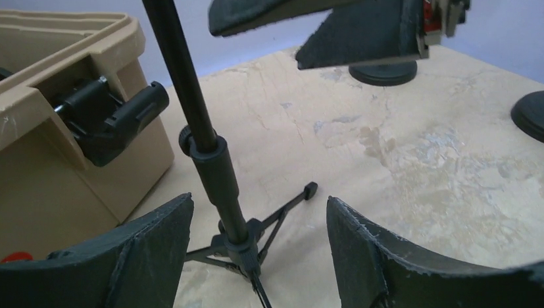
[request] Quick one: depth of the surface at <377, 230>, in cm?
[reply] 9.8
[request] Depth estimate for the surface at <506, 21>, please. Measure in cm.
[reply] 44.3
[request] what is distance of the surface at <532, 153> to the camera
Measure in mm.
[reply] 317
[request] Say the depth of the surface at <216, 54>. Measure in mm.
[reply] 554
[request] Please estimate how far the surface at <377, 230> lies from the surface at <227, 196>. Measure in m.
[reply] 0.085
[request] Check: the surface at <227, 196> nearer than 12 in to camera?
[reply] yes
